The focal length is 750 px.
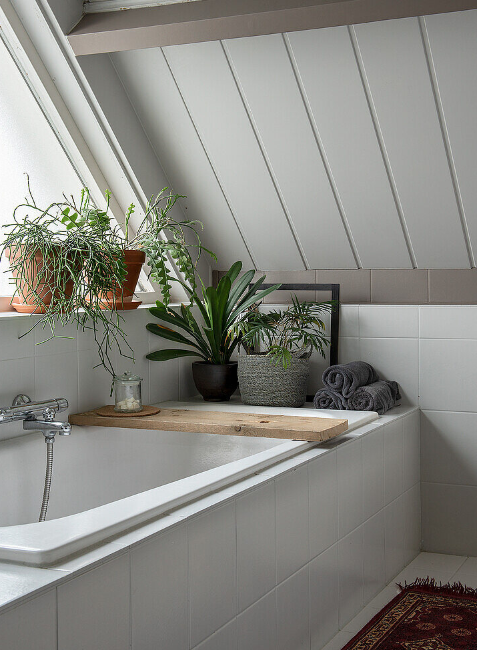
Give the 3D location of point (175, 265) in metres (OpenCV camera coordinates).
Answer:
(-0.26, -0.25, 3.10)

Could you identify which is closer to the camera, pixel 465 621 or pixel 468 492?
pixel 465 621

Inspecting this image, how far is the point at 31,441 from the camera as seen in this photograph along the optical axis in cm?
221

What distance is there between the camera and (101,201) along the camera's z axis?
294cm

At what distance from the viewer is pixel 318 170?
283 centimetres

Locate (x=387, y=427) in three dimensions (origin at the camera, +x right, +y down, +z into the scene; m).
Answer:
(0.51, 0.35, 2.59)

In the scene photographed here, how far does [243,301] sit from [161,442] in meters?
0.77

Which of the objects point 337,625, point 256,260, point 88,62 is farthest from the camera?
point 256,260

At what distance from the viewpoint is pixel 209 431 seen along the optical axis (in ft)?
7.87

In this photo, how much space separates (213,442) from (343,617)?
0.65 meters

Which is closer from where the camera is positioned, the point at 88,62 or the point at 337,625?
the point at 337,625

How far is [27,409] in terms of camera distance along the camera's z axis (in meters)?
2.17

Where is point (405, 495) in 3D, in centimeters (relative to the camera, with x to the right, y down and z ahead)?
(62, 63, 279)

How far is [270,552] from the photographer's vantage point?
5.94 feet

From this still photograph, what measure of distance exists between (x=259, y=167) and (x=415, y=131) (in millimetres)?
608

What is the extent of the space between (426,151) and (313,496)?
4.32ft

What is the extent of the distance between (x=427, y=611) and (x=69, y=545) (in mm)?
1445

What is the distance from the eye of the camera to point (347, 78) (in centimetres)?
252

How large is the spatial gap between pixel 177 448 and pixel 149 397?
0.48 m

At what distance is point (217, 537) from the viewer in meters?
1.61

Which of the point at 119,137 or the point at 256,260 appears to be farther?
the point at 256,260

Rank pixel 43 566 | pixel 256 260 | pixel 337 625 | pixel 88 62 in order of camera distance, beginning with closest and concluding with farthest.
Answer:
pixel 43 566, pixel 337 625, pixel 88 62, pixel 256 260

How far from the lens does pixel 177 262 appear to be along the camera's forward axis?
2.88 meters
